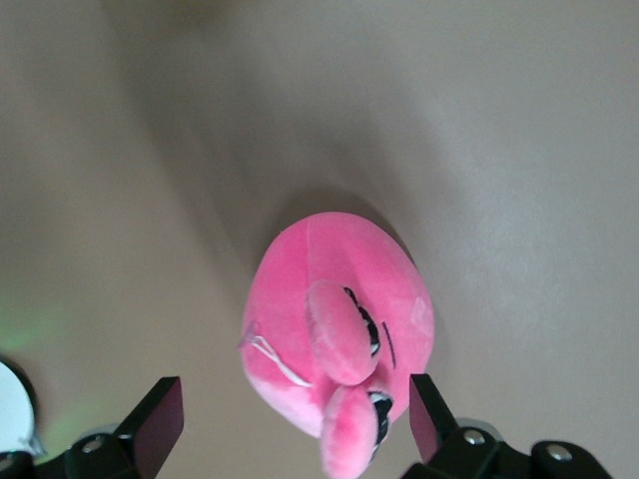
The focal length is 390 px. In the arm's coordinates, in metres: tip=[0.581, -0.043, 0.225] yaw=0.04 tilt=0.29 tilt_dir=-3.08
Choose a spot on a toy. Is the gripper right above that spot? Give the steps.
Toy: at (339, 298)
Going straight down, the gripper lands at: (322, 346)
Offset right in the image: about 0.005 m
Offset up in the image: about 0.021 m
Image right, in the arm's axes = (cos(yaw), sin(yaw)) = (cos(0.04), sin(0.04)) = (0.999, 0.040)
Image up, in the arm's axes = (-sin(yaw), cos(yaw)) = (-0.040, 0.999)
Move = offset right * image right + offset up * image up = 0.005 * (0.999, 0.040) + 0.021 * (-0.040, 0.999) = (0.004, 0.021) m
Target = tip + move = (0.581, -0.043) + (0.004, 0.021) = (0.585, -0.022) m
Distance to move = sqrt(0.004^2 + 0.021^2) = 0.021 m
Lined up (within 0.02 m)? 0.021 >= 0.02, so no
